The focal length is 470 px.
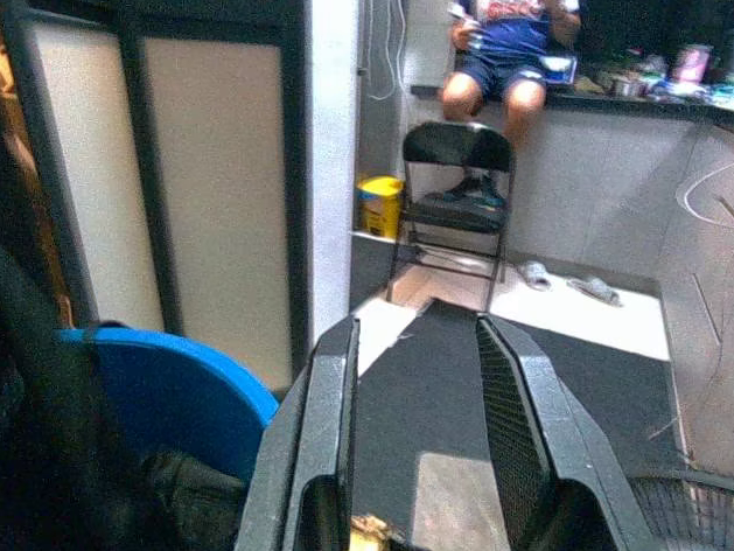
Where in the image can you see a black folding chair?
(456, 192)

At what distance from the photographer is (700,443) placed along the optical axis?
3.506 ft

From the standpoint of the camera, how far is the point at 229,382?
315 millimetres

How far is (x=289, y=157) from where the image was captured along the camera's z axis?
40.53 inches

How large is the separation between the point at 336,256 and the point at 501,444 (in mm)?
1173

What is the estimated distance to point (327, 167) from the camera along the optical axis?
1120mm

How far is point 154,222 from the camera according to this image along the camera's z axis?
34.82 inches

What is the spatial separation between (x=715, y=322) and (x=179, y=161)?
1.27 meters

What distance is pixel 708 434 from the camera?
1.03m

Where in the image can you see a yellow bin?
(381, 203)

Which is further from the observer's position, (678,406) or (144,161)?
(678,406)

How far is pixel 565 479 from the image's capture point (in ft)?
0.22

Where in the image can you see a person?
(509, 41)

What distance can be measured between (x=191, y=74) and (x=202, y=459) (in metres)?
0.73

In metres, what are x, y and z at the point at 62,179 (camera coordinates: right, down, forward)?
(-0.466, -0.147, 0.720)

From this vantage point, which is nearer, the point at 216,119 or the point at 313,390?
the point at 313,390

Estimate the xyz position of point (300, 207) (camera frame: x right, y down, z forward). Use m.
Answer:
(-0.151, -0.155, 1.076)

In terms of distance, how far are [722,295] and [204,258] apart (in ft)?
3.94

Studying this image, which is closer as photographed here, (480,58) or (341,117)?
(341,117)

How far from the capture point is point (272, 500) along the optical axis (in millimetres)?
67
